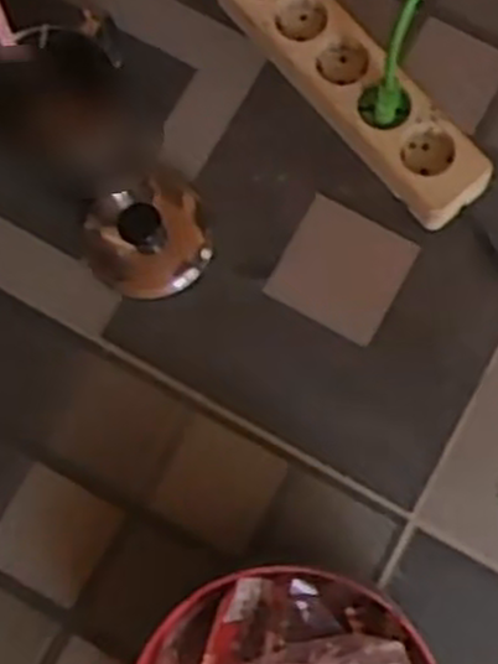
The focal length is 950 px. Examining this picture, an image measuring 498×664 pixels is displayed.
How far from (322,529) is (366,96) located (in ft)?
0.962

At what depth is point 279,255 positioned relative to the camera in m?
0.664

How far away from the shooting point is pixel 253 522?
63.1 centimetres

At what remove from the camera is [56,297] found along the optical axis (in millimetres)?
665

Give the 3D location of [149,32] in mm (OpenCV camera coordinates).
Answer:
(-73, -219, 690)

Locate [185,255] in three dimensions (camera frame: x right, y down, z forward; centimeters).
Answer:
(-4.6, -5.6, 69.6)

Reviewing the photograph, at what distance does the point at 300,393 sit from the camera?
64.6 cm

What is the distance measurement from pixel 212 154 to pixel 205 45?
9.1cm

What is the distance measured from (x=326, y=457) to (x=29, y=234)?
260 mm

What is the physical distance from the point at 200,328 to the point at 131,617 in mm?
189

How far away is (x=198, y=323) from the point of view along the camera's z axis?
25.80 inches

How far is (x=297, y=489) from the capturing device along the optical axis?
635 mm

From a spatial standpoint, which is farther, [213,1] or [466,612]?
[213,1]

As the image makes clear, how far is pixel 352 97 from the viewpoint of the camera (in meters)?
0.643

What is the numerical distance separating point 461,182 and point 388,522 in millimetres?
230

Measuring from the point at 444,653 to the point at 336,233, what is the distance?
285mm

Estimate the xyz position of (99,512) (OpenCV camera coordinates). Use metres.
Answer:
(-0.096, 0.116, 0.635)

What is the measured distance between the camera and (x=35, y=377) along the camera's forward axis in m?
0.658

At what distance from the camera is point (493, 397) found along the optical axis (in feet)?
2.096
